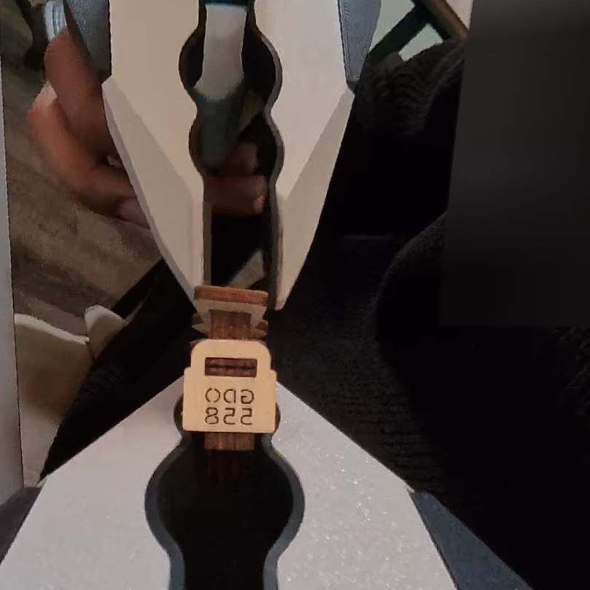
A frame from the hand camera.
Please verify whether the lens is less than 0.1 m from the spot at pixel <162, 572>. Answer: Yep
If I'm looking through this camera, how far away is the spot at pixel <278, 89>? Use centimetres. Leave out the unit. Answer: 17.2
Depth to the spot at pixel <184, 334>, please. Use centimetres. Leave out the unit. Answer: 27.8
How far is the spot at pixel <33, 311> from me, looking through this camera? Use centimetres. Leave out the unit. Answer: 128.8
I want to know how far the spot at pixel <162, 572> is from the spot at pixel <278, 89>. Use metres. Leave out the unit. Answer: 0.134
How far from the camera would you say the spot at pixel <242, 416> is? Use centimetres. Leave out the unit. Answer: 10.3
